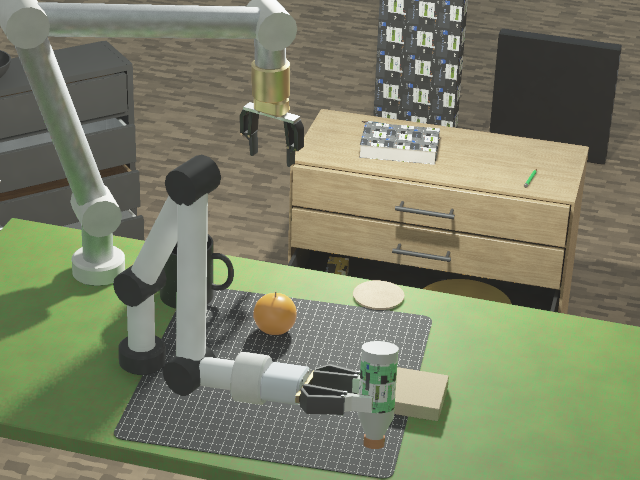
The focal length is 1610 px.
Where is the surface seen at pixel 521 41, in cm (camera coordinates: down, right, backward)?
(-58.4, 59.3, -473.9)

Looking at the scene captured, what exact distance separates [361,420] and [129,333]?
16.62 inches

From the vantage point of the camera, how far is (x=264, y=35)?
2.589m

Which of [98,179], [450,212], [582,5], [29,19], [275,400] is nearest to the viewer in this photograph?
[275,400]

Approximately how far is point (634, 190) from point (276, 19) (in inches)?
93.45

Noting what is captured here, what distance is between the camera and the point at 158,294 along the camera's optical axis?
2.682 metres

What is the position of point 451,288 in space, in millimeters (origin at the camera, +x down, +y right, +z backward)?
(114, 308, -3778)

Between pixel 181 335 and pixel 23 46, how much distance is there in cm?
51.8

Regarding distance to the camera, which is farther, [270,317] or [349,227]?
[349,227]

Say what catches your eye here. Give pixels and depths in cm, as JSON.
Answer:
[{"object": "bottle", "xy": [379, 388], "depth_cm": 222.6}, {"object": "box", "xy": [420, 393], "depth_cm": 242.1}]

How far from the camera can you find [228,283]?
264.3 centimetres

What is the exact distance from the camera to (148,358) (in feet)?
8.079

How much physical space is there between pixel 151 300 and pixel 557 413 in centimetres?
63.6

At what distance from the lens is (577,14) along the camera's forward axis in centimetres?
588.4

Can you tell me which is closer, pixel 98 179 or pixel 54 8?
pixel 54 8

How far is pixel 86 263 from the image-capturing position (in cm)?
269.2

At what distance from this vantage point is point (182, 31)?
8.343 feet

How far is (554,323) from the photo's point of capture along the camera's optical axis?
104.08 inches
